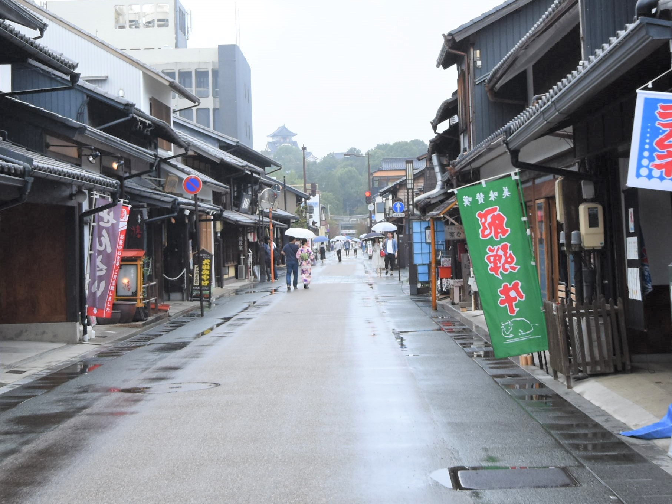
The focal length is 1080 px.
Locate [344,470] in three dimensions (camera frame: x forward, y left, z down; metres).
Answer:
(10.28, -0.07, 1.99)

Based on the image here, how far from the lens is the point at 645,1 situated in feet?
24.6

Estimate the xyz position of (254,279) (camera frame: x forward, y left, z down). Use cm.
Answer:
(5840, 438, 138)

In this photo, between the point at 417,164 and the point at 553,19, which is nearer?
the point at 553,19

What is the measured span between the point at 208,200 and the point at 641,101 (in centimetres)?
3701

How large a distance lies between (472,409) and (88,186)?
949cm

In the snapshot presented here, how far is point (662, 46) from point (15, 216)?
705 inches

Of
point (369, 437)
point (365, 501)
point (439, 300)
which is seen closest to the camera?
point (365, 501)

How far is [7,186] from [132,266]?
42.4 feet

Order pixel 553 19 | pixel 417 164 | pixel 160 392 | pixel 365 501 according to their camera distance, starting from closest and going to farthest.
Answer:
pixel 365 501
pixel 160 392
pixel 553 19
pixel 417 164

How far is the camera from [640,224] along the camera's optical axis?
15600 mm

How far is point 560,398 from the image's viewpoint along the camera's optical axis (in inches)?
570

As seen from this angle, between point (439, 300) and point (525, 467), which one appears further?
point (439, 300)

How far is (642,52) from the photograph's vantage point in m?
8.65

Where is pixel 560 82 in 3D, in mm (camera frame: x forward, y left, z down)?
(15524, -3236, -2460)

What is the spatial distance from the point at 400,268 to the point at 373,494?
167ft

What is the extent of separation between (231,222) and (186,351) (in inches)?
1248

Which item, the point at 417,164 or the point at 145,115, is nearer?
the point at 145,115

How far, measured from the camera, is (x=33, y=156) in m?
21.4

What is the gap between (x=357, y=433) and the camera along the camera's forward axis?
40.2ft

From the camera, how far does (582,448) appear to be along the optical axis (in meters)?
11.0

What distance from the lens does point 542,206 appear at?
22125 mm

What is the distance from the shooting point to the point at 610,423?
1242 cm
